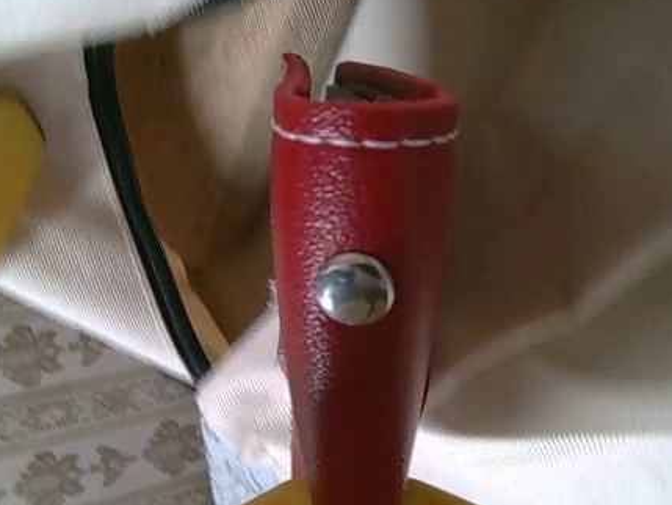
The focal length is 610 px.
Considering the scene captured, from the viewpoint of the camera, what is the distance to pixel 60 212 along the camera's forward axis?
0.451 feet

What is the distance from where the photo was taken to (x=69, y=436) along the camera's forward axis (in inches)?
26.45

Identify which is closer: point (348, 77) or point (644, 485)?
point (348, 77)

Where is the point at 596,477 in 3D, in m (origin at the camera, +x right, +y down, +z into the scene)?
(0.056, 0.048, 0.127)

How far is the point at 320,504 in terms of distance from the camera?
0.206ft

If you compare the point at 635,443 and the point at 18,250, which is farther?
the point at 18,250

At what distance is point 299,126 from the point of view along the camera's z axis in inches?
2.07

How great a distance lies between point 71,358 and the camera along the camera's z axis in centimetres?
67.6

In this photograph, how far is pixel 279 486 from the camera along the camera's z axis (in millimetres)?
85

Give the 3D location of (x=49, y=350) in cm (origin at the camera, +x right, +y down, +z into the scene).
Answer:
(-31.3, 10.7, 66.6)

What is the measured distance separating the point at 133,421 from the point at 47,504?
123 millimetres

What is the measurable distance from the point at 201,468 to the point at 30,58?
2.274 ft

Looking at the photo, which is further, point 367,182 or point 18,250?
point 18,250

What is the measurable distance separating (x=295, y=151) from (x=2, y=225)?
9.4 centimetres

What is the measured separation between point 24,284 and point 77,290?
12 millimetres

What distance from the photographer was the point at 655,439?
114mm

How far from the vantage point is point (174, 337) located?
0.497 ft
